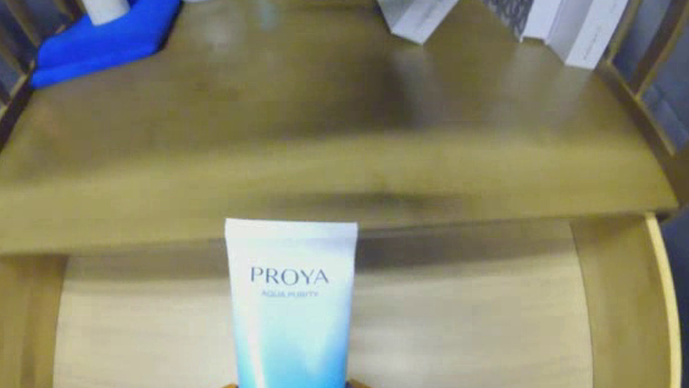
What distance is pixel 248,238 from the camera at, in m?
0.111 m from the camera.
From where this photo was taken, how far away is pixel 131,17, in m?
0.334 m, roughly.
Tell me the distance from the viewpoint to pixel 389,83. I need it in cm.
Depth: 28.5 cm.
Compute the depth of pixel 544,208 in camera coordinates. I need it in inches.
Approximately 8.8 in.
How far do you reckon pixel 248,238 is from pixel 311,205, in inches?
Just about 4.6 in.
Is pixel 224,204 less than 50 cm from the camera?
yes
